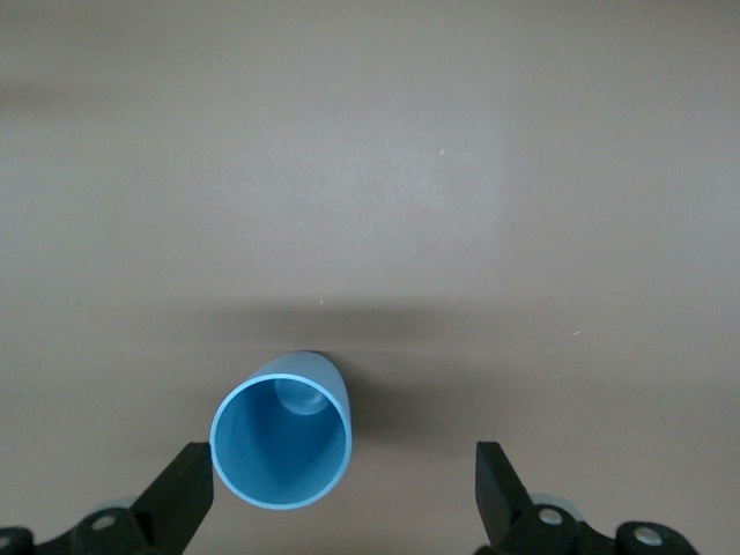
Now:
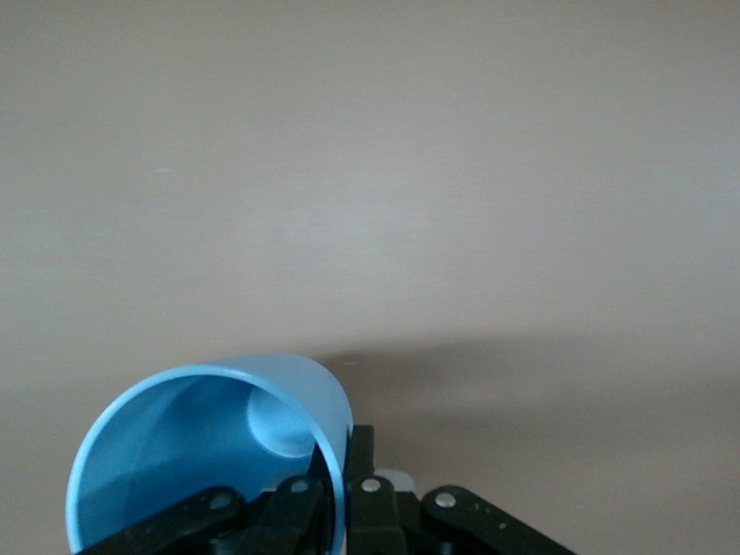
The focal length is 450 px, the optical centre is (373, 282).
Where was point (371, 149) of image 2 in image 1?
[624, 155]
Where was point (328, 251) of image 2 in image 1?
[576, 236]
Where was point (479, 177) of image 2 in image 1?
[706, 188]
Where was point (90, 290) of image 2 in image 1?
[375, 246]
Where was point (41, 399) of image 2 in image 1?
[323, 332]
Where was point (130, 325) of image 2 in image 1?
[404, 279]
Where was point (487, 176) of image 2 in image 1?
[713, 188]
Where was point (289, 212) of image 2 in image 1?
[549, 199]
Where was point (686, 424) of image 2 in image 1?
out of view
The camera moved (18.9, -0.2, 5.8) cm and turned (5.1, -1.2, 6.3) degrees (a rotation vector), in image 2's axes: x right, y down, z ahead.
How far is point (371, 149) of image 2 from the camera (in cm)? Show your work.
Same point in image 1: (624, 155)
Lens distortion: small
Corrected for the turn = (624, 155) rotated by (-5.1, 1.2, -6.3) degrees = (617, 169)
Disparity in x = 617 − 371 = 246 px
Pixels from centre = 617 − 373 = 244 px
Depth = (focal length × move right − pixels from centre × move ahead) ÷ disparity = (450 × 18.9 − 244 × 5.8) ÷ 246 = (8505 − 1415.2) ÷ 246 = 7089.8 ÷ 246 = 28.8 cm
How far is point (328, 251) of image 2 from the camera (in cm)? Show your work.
Same point in image 1: (576, 236)
Lens distortion: small
Corrected for the turn = (576, 236) rotated by (-5.1, 1.2, -6.3) degrees = (582, 253)
Disparity in x = 582 − 328 = 254 px
Pixels from centre = 582 − 373 = 209 px
Depth = (focal length × move right − pixels from centre × move ahead) ÷ disparity = (450 × 18.9 − 209 × 5.8) ÷ 254 = (8505 − 1212.2) ÷ 254 = 7292.8 ÷ 254 = 28.7 cm
